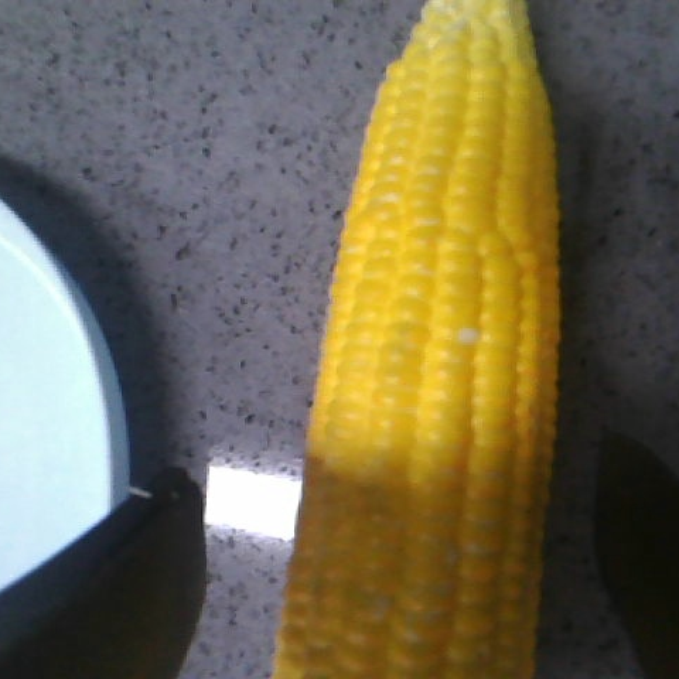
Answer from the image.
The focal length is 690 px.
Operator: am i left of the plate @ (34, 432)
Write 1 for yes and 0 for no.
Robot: 0
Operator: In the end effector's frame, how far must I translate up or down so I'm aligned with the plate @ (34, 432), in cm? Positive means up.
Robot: -2.1
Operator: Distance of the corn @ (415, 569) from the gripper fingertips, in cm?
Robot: 0.9
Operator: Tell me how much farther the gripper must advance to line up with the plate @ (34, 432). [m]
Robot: 0.065
